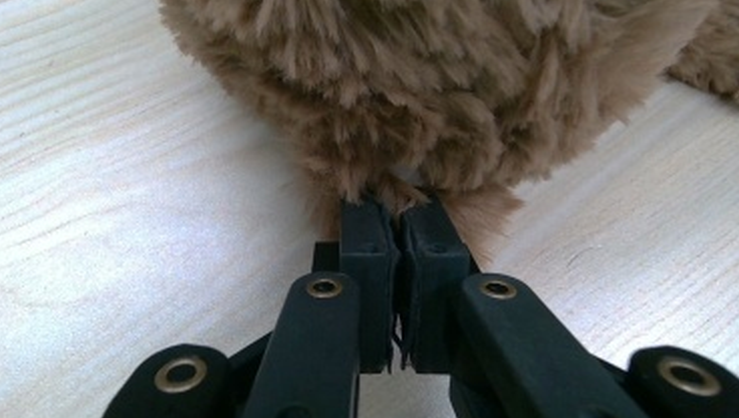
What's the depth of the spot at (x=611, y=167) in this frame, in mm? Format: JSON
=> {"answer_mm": 130}
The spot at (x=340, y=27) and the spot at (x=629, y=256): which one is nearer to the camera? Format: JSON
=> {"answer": "spot at (x=340, y=27)"}
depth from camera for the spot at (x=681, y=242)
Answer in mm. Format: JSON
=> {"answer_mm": 121}
